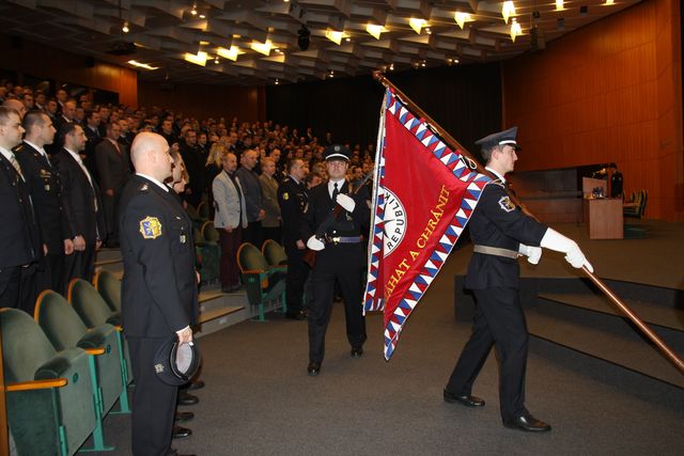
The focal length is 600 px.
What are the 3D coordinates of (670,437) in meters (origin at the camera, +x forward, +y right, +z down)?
(3.16, 1.72, 1.10)

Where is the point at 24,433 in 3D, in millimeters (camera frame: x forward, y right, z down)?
(2586, -1360, 878)

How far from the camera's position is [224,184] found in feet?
22.4

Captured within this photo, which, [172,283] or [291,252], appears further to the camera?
[291,252]

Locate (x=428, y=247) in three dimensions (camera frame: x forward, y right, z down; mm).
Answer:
(3482, 496, 111)

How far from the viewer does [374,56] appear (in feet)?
58.4

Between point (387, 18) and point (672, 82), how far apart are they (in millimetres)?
6218

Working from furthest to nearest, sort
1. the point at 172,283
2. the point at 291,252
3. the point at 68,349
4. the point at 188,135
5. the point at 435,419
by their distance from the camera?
the point at 188,135, the point at 291,252, the point at 435,419, the point at 68,349, the point at 172,283

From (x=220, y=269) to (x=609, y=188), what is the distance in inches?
319

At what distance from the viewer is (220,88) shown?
874 inches

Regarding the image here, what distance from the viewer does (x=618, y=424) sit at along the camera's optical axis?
335 centimetres

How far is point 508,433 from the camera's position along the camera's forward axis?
3.29 metres

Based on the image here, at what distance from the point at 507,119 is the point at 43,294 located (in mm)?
18764

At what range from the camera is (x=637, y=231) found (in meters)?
9.05

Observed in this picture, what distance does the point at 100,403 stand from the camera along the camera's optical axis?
10.3 ft

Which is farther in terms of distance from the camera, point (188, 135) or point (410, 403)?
point (188, 135)

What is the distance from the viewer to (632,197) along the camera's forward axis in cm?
1273

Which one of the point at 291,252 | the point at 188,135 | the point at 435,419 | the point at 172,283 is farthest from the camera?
the point at 188,135

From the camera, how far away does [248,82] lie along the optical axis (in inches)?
861

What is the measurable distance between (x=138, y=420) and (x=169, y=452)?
362 mm

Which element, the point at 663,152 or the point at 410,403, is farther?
the point at 663,152

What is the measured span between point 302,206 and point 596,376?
12.0 ft

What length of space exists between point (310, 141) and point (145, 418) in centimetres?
1723
